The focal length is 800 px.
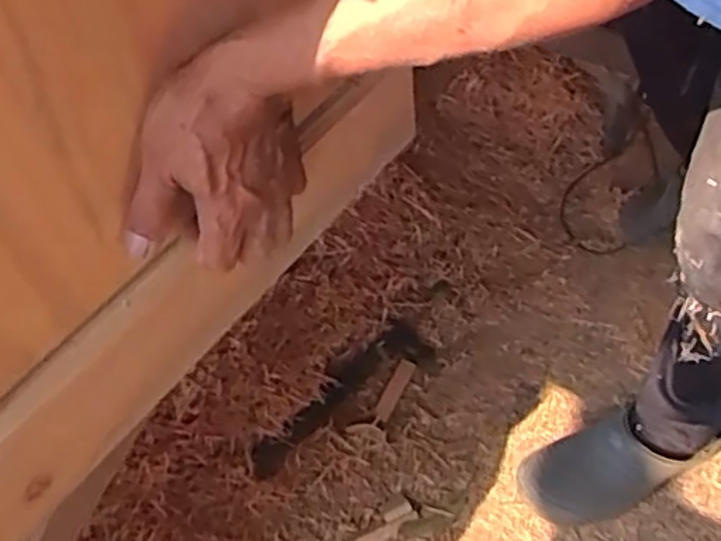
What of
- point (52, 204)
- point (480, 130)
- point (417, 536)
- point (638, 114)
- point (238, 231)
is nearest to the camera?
point (52, 204)

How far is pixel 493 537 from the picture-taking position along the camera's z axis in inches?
37.74

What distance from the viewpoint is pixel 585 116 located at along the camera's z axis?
51.32 inches

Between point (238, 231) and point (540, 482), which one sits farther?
point (540, 482)

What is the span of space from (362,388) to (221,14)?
0.687m

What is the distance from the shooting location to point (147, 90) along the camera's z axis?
0.441m

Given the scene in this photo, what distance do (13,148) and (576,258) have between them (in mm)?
996

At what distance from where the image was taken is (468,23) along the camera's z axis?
35.5cm

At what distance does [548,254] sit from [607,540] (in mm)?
464

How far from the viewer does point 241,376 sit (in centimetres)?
96.5

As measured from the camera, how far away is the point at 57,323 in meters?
0.466

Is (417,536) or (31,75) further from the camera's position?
(417,536)

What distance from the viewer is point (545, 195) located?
1323 mm

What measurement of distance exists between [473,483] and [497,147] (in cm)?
55.0

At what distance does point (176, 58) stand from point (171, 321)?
17.2 cm

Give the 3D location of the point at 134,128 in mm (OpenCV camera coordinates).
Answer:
(-119, -75, 445)

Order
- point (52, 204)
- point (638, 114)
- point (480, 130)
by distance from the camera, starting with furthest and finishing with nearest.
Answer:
1. point (638, 114)
2. point (480, 130)
3. point (52, 204)

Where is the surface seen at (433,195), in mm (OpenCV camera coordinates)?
(107, -108, 1154)

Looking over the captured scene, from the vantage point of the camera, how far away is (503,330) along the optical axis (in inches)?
45.43

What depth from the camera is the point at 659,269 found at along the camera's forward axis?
47.73 inches

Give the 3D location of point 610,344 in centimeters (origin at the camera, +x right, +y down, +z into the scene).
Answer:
(35.6, 10.5, 110.9)

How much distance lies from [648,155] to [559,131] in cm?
19.7

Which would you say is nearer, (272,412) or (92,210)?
(92,210)
